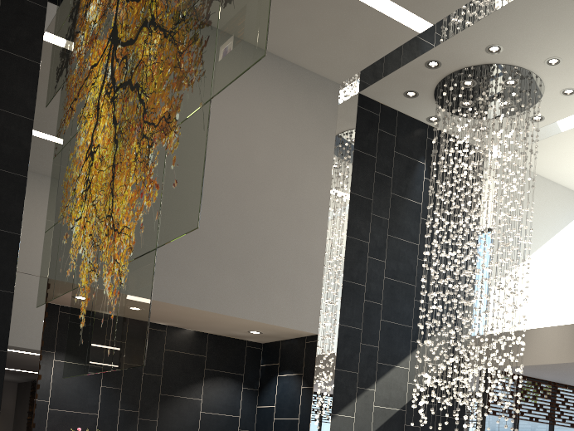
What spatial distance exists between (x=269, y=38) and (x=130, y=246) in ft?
18.0

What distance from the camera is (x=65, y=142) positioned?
5.44m

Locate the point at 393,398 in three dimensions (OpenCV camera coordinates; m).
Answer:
(1.39, 2.31, 9.02)

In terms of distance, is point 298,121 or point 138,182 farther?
point 298,121

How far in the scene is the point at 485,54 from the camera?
8708 mm

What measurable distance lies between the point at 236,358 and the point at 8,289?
343 centimetres

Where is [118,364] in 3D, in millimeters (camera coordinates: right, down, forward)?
(-869, 747, 3618)

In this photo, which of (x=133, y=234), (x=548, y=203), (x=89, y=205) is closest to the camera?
(x=133, y=234)

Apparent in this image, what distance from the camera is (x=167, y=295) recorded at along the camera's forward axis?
764 cm

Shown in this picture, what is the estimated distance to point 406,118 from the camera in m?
10.2

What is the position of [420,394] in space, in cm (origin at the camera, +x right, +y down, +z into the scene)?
(178, 232, 929)

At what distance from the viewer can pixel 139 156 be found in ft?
13.1

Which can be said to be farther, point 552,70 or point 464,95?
point 464,95

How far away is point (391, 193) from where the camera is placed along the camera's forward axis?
9736 millimetres

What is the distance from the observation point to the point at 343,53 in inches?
353

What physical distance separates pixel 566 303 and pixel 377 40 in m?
5.42

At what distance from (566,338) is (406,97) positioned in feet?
12.0

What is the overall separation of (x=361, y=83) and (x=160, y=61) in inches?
229

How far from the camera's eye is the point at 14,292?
6800 millimetres

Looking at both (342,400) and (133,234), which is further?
(342,400)

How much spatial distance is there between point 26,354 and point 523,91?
6321mm

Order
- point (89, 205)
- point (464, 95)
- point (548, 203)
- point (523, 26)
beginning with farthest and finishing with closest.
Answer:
point (548, 203), point (464, 95), point (523, 26), point (89, 205)

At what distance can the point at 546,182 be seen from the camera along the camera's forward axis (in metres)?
11.6
